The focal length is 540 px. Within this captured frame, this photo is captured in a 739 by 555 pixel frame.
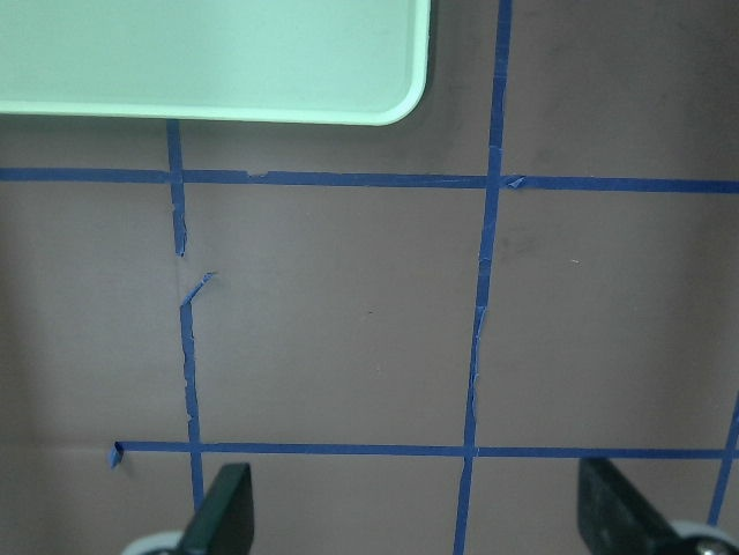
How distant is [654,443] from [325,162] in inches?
14.96

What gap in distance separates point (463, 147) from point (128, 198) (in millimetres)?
259

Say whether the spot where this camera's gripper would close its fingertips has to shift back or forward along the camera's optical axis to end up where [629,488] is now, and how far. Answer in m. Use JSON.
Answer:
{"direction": "back", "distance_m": 0.035}

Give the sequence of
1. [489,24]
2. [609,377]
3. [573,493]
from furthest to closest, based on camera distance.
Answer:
1. [573,493]
2. [609,377]
3. [489,24]

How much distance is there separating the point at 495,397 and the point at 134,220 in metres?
0.332

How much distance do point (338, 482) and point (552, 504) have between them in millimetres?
200

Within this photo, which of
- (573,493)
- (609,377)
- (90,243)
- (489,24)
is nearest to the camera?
(489,24)

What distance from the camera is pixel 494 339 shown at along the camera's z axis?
0.450 meters

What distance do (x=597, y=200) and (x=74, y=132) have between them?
1.314 ft

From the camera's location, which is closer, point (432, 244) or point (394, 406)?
point (432, 244)

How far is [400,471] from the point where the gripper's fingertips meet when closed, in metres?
0.346

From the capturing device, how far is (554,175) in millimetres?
412

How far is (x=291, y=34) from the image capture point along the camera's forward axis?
379 mm

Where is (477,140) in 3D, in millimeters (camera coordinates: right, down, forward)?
(80, -104, 403)

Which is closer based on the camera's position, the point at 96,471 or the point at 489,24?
the point at 489,24

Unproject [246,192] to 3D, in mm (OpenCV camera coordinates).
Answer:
(-96, -67, 413)

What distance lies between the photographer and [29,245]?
0.423 meters

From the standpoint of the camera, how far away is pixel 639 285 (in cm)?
43.7

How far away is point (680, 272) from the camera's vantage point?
17.10 inches

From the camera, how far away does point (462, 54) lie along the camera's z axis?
38.6 centimetres

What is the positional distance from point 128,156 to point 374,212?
7.50 inches

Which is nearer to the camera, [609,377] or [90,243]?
[90,243]

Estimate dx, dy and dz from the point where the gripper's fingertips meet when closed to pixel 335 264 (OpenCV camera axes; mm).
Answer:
(-41, -70, 270)

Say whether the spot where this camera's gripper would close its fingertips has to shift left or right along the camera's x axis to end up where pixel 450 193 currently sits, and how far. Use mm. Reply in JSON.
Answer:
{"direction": "right", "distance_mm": 49}

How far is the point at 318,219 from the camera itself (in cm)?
41.9

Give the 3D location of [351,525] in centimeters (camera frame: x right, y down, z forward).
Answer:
(-1.8, 23.1, 50.3)

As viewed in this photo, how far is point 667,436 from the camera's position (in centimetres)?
47.8
